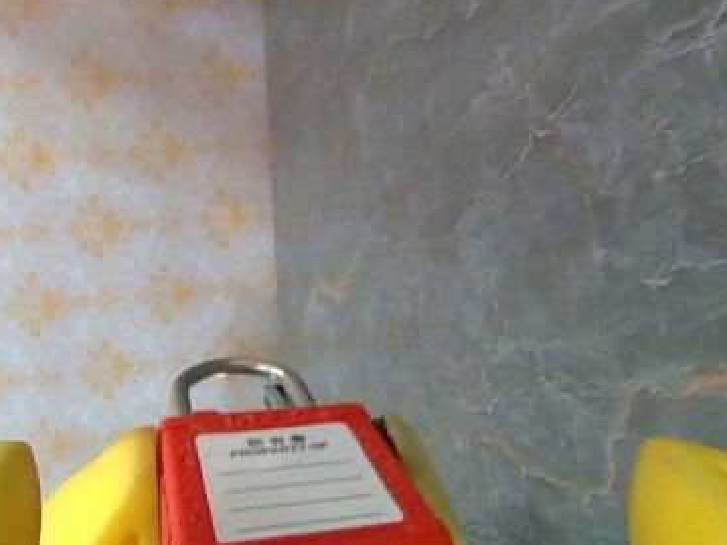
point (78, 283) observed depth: 730 mm
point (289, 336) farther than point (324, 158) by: 155 mm
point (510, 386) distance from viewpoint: 316 mm
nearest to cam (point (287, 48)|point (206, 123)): Point (287, 48)
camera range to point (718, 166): 197 mm
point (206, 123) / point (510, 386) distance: 512 mm
